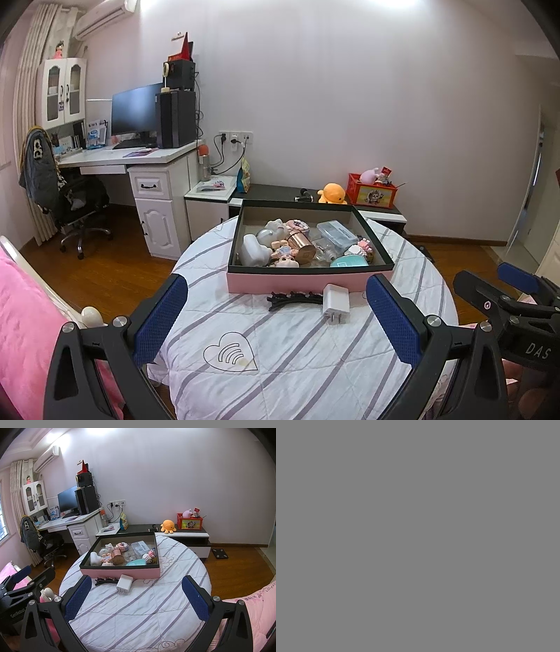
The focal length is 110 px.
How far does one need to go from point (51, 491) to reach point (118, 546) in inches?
88.87

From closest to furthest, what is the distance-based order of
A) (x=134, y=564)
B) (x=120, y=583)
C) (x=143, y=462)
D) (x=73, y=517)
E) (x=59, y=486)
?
(x=120, y=583), (x=134, y=564), (x=143, y=462), (x=73, y=517), (x=59, y=486)

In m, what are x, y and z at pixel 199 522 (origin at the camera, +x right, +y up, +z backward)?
(0.802, 0.230, -1.228)

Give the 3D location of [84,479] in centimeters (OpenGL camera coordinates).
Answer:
(-69.9, 80.8, -113.2)

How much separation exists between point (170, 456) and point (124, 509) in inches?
40.82

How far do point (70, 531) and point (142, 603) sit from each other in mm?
1366

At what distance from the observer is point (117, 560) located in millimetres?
397

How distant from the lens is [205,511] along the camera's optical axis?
1337 mm

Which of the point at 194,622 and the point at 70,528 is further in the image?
the point at 70,528

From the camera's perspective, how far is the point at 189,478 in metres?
1.176

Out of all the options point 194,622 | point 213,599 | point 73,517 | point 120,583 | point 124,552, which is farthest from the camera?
point 73,517

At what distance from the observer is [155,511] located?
4.901 feet

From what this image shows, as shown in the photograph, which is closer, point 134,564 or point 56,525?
point 134,564

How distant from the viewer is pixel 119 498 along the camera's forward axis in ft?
4.868

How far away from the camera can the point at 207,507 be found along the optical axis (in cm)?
130.6

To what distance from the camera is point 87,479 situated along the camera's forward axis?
1.194 m

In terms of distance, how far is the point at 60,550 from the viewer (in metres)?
1.745

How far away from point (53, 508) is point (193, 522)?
2.579 meters

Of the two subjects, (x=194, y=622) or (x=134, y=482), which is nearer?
(x=194, y=622)

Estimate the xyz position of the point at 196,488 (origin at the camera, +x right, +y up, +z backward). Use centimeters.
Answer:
(80.5, 72.2, -121.9)

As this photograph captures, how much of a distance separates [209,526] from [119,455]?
1707 millimetres

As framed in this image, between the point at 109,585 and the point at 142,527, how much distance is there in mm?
1219

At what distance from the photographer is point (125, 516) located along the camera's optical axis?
5.043 ft
